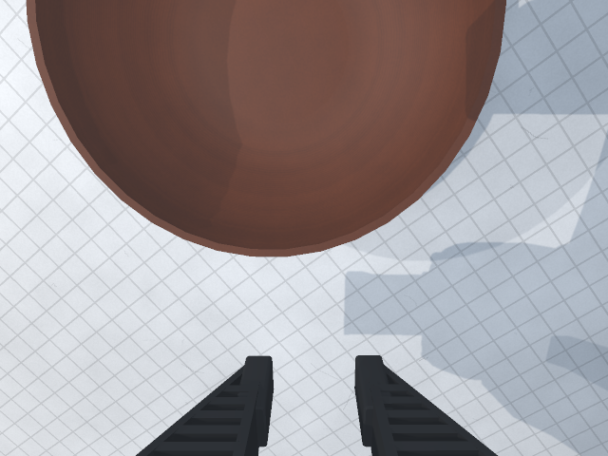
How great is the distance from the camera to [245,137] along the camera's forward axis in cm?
17.6

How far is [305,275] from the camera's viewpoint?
0.655 feet

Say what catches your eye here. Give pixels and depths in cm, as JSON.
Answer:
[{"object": "bowl", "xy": [267, 108], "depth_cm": 17.2}]

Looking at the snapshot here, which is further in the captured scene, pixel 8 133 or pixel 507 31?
pixel 8 133

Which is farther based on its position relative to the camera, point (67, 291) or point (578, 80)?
point (67, 291)

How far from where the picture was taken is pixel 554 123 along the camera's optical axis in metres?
0.17

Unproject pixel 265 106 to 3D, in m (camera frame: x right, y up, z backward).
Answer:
(-0.016, 0.050, -0.172)

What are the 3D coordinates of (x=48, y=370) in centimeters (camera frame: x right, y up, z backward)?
(-13.9, -7.8, -22.8)

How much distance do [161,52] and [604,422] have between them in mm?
275

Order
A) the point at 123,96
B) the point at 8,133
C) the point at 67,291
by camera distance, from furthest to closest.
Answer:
the point at 67,291 > the point at 8,133 > the point at 123,96

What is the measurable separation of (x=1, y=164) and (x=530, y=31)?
0.767ft

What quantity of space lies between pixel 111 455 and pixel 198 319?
11.0 cm

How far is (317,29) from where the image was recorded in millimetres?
162

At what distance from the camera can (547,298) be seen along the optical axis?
19.5cm

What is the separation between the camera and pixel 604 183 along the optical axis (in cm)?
17.7

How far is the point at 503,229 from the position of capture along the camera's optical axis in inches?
7.32

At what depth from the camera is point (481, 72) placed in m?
0.13

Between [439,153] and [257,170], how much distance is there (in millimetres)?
74
